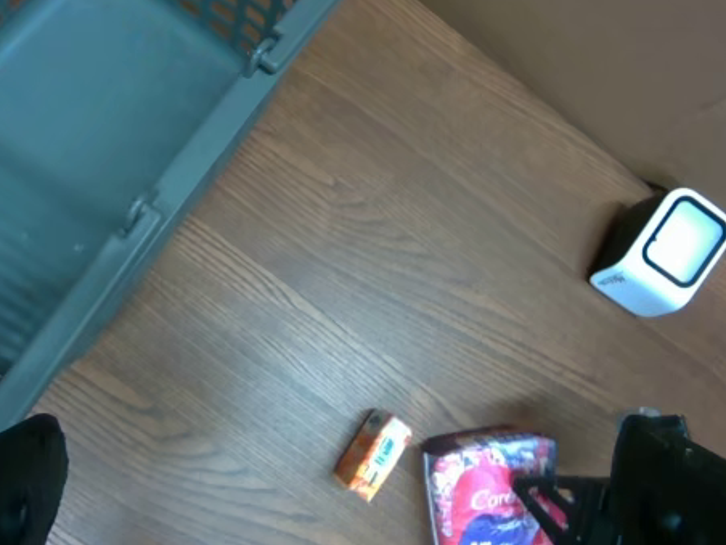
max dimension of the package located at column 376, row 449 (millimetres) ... 73
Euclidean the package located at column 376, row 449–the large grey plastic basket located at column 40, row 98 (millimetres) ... 449
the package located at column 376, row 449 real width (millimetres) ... 42
